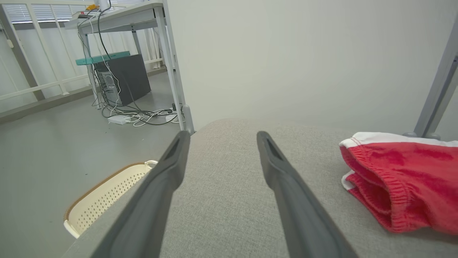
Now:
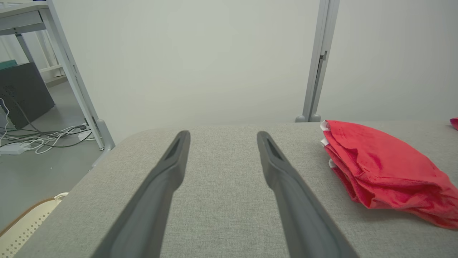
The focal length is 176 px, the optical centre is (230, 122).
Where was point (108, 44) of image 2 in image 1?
[205, 37]
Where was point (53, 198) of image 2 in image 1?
[143, 163]
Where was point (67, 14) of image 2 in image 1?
[176, 9]
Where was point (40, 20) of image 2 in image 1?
[153, 17]
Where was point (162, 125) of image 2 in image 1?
[238, 118]
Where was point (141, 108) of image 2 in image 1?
[222, 99]
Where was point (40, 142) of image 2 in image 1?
[138, 118]
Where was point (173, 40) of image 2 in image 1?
[266, 33]
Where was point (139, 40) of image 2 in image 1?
[232, 33]
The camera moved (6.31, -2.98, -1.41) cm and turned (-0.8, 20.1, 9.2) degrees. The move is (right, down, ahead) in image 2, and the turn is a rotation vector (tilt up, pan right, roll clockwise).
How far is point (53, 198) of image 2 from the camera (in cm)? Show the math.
Same point in image 1: (143, 163)
Lens distortion: too large to triangulate
Depth by eye ≈ 55.4 cm
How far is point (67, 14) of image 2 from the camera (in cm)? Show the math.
Same point in image 1: (176, 9)
Lens distortion: too large to triangulate
Depth by eye ≈ 63.3 cm
